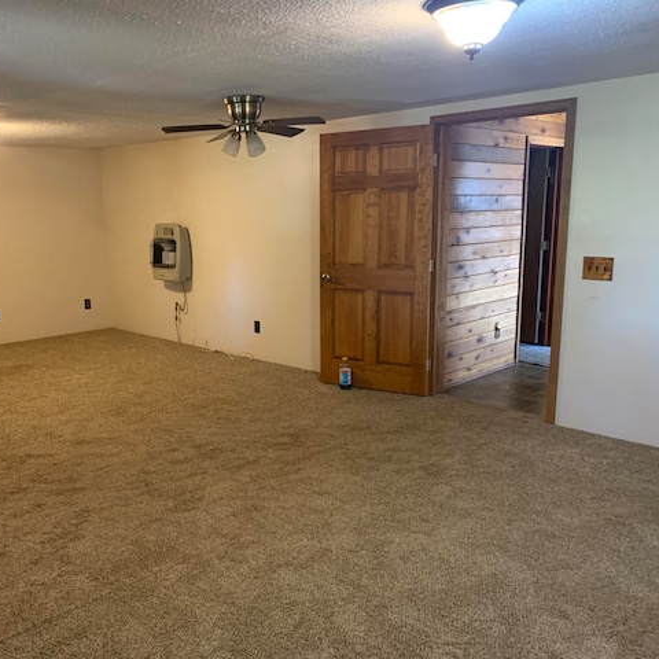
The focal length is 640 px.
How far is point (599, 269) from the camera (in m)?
3.80
